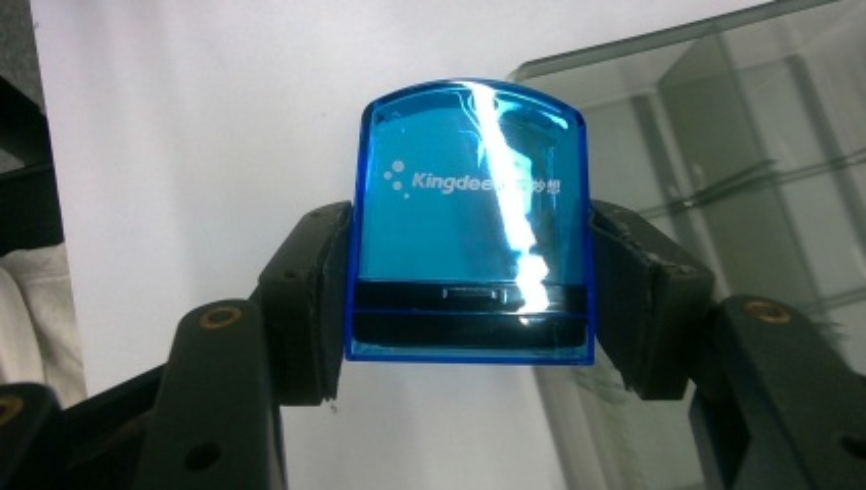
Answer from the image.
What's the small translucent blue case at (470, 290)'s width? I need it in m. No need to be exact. 0.05m.
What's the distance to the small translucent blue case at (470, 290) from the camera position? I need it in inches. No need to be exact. 3in.
